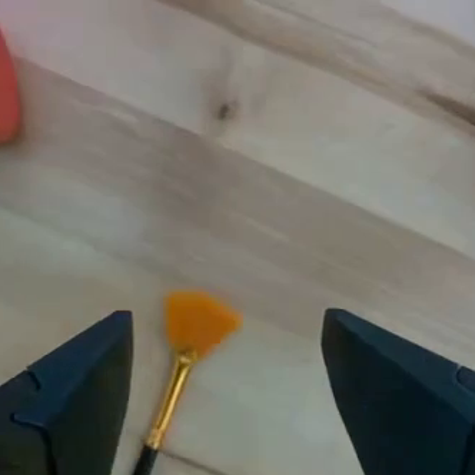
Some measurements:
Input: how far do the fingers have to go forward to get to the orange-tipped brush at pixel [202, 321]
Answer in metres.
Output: 0.029 metres
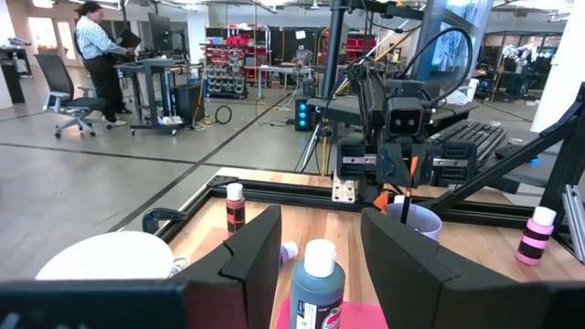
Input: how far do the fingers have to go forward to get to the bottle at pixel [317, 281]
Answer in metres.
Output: 0.111 metres
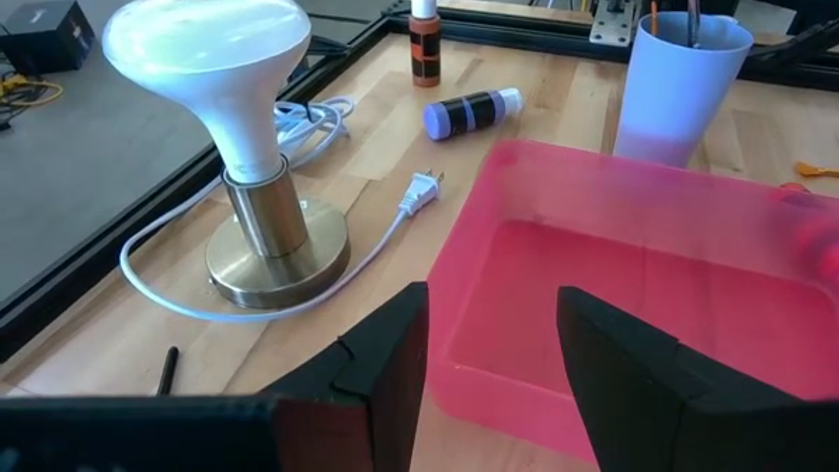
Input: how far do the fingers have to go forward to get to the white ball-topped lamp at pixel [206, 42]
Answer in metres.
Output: 0.116 metres
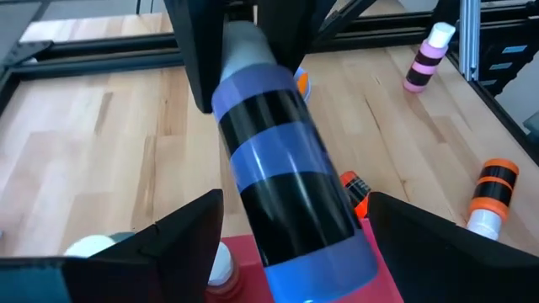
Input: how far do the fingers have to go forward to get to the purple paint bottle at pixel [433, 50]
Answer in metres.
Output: 0.300 metres
